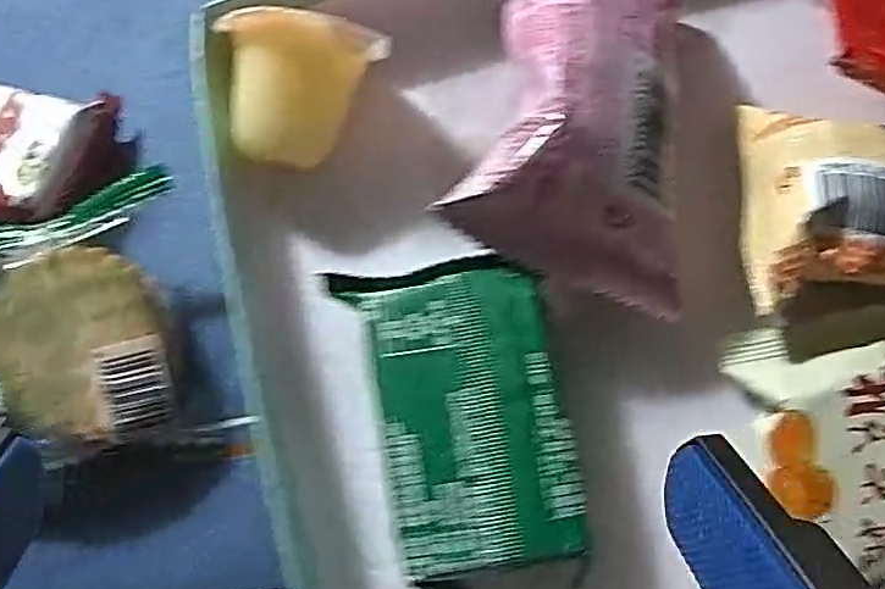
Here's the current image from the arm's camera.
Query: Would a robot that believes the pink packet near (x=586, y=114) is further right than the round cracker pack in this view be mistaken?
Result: No
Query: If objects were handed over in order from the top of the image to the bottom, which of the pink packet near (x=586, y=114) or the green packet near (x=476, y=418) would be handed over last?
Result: The green packet
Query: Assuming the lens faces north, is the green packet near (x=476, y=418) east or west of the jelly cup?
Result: East
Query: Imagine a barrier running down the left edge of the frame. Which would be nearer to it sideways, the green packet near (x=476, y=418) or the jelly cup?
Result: The jelly cup
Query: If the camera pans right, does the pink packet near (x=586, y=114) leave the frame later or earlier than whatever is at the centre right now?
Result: Later
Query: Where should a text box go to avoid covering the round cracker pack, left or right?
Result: Right
